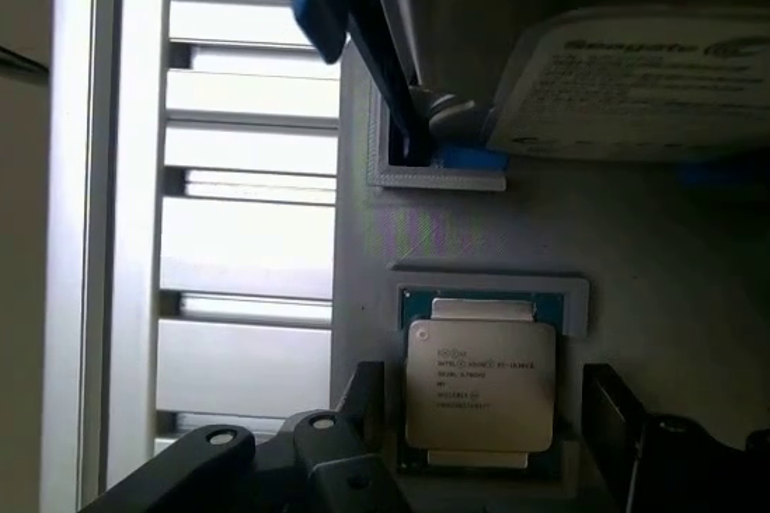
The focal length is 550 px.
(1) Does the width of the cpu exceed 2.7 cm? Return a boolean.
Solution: true
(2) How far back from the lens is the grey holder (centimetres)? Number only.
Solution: 16.4
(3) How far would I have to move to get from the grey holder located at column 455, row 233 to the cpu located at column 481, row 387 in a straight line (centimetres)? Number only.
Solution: 4.5
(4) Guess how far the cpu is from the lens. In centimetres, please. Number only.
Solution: 15.1
